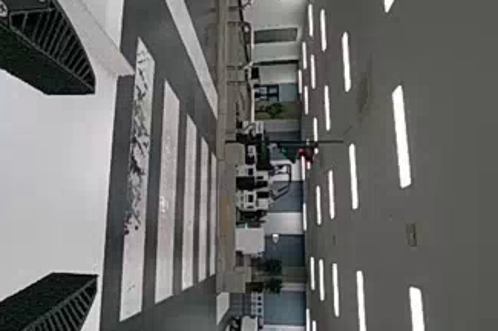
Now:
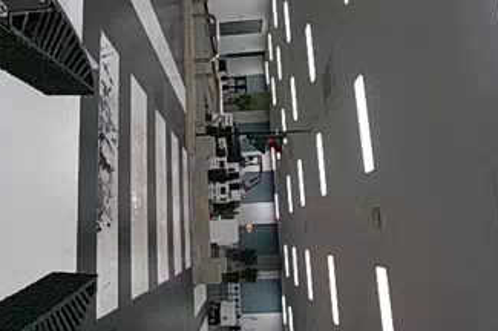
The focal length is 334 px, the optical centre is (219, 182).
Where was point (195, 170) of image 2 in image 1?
[223, 177]
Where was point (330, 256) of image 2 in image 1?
[359, 272]
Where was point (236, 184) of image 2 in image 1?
[264, 193]
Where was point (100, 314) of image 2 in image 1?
[123, 317]
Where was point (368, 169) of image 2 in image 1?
[404, 183]
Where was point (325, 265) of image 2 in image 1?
[353, 281]
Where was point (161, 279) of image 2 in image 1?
[185, 285]
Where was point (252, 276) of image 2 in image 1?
[276, 287]
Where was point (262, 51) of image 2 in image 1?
[296, 59]
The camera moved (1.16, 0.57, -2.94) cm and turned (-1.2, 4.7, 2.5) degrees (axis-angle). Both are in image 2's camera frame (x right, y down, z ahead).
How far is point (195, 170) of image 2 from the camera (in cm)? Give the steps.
In image 1: (223, 177)
Lens distortion: small
With the camera's turn undone = (223, 177) rotated by (1.2, -4.7, -2.5) degrees = (195, 170)
Disparity in x = 195 - 195 = 0 px, too small to triangulate
Depth by eye: about 733.0 cm
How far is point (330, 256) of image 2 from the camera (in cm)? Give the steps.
In image 1: (359, 272)
Lens distortion: small
With the camera's turn undone = (359, 272) rotated by (1.2, -4.7, -2.5) degrees = (331, 257)
Disparity in x = 331 - 330 = 1 px, too small to triangulate
Depth by eye: about 634.0 cm
